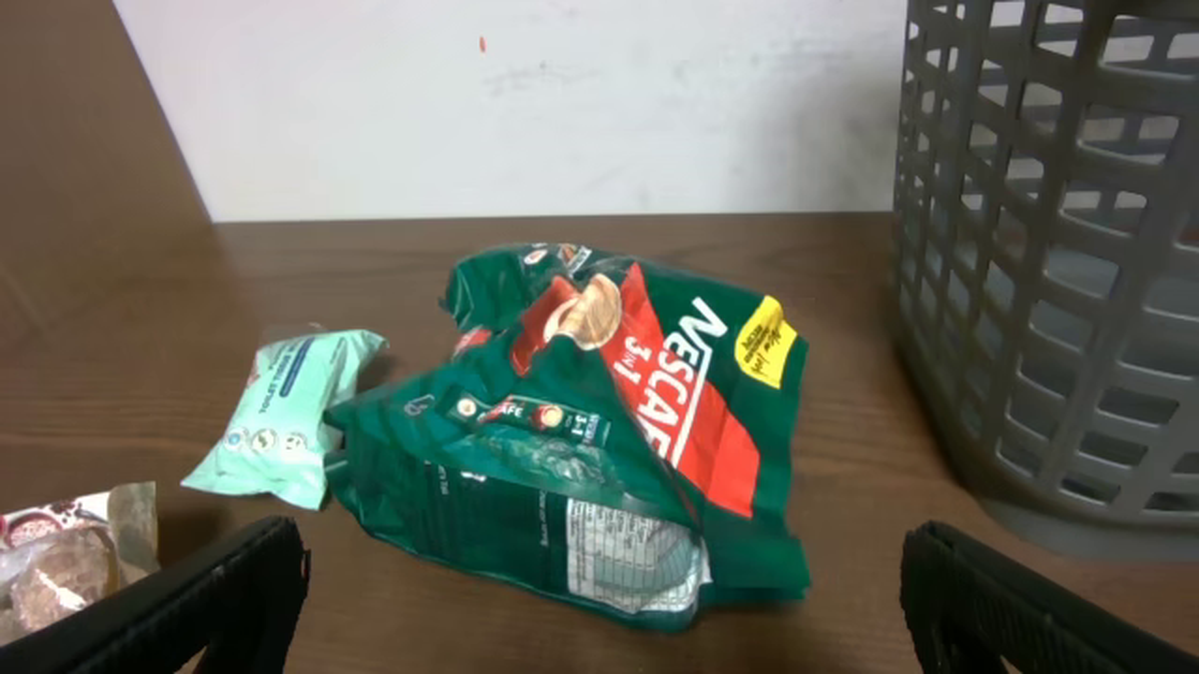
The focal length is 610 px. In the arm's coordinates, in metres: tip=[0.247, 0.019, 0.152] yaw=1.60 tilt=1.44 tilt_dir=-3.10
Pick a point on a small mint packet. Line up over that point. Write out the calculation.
Small mint packet: pixel (285, 410)
Where the gripper would land: below the picture
Error right in the picture ≈ -0.185 m
Error up in the picture ≈ 0.195 m
Picture right, in the arm's axes = (cos(yaw), sin(yaw)) = (cos(1.60), sin(1.60)) = (-0.029, 1.000)
Picture up, in the arm's axes = (-sin(yaw), cos(yaw)) = (-1.000, -0.029)
Move = error right · picture right + error up · picture up = -0.185 · (-0.029, 1.000) + 0.195 · (-1.000, -0.029) = (-0.190, -0.191) m
Goal = tip + move = (0.247, 0.019) + (-0.190, -0.191) = (0.057, -0.172) m
Length of the move = √((-0.190)² + (-0.191)²) = 0.269 m
Lined up before the move (within 0.02 m)? 0.269 ≥ 0.02, so no
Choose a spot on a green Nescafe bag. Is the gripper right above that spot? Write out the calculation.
Green Nescafe bag: pixel (581, 440)
Where the gripper would land: below the picture
Error right in the picture ≈ -0.014 m
Error up in the picture ≈ 0.115 m
Picture right, in the arm's axes = (cos(yaw), sin(yaw)) = (cos(1.60), sin(1.60)) = (-0.029, 1.000)
Picture up, in the arm's axes = (-sin(yaw), cos(yaw)) = (-1.000, -0.029)
Move = error right · picture right + error up · picture up = -0.014 · (-0.029, 1.000) + 0.115 · (-1.000, -0.029) = (-0.115, -0.017) m
Goal = tip + move = (0.247, 0.019) + (-0.115, -0.017) = (0.132, 0.002) m
Length of the move = √((-0.115)² + (-0.017)²) = 0.116 m
Lined up (within 0.02 m)? 0.116 ≥ 0.02, so no
